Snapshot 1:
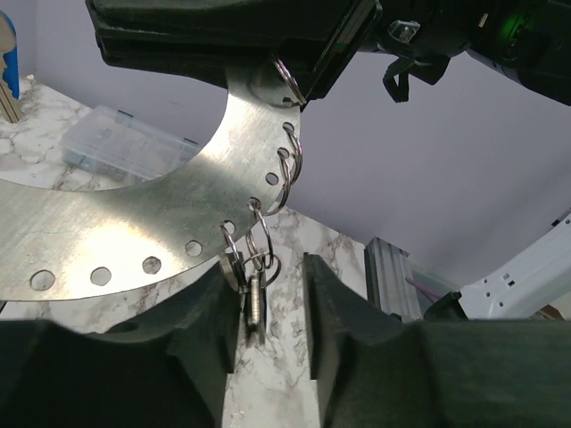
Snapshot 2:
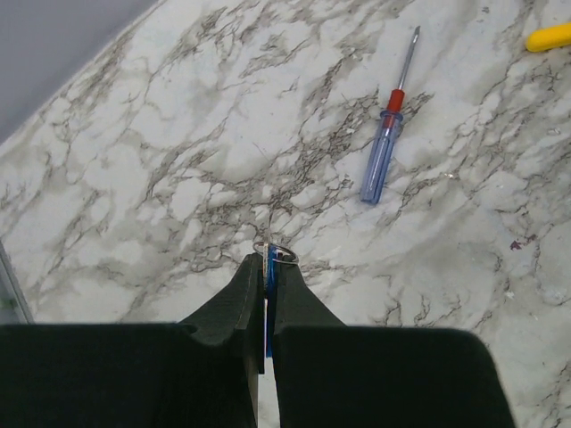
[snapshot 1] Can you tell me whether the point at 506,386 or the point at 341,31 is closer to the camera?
Pretty sure it's the point at 506,386.
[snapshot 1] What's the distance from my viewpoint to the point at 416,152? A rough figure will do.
It's about 26 inches away.
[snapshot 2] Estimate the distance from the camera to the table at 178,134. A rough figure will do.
I'd estimate 17 inches.
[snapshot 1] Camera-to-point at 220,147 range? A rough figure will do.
It's 4 inches away.
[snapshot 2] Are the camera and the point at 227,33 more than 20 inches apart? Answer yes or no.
No.
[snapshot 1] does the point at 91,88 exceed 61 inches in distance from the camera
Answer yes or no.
No.
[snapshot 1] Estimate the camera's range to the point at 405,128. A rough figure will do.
25 inches.
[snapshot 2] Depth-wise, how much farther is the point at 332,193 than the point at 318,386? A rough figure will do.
About 14 inches.
